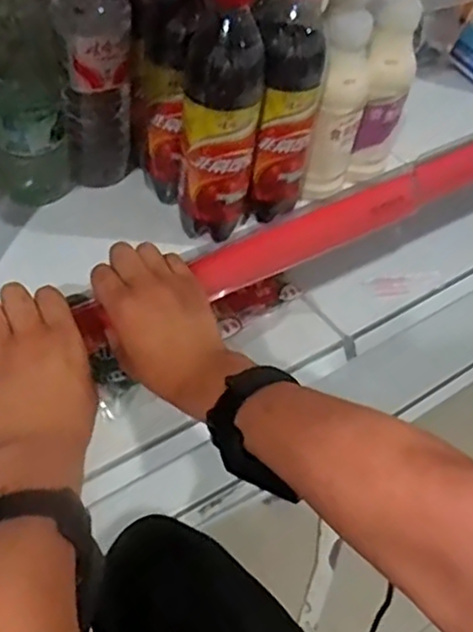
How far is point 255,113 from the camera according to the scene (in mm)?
515

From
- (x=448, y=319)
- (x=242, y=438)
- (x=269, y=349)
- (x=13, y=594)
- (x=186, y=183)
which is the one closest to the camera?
(x=13, y=594)

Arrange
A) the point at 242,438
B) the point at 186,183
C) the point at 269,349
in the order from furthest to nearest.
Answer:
the point at 269,349
the point at 186,183
the point at 242,438

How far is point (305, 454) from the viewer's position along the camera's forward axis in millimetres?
363

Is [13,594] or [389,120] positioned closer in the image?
[13,594]

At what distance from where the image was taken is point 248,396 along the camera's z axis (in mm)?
424

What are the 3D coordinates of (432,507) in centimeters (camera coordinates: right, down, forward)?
(8.5, 8.4, 28.8)

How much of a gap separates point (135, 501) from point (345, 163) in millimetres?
634

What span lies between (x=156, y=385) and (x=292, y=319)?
46.0 centimetres

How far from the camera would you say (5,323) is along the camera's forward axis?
0.449m

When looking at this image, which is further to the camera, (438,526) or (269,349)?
(269,349)

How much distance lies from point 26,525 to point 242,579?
0.278 m

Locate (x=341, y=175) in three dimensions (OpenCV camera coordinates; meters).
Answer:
(0.105, -0.140, 0.655)

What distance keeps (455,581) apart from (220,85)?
0.371 meters

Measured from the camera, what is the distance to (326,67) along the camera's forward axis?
0.538 metres

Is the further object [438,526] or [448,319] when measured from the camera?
[448,319]

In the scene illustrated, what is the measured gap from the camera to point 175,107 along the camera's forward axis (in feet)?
1.792

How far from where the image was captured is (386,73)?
0.592 metres

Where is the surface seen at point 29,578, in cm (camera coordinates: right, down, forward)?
(-9.6, 12.1, 29.9)

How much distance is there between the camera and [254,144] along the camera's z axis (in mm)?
547

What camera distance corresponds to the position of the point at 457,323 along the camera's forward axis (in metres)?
1.534

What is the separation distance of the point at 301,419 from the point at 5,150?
36.7 cm

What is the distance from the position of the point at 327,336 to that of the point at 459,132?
1.067 feet
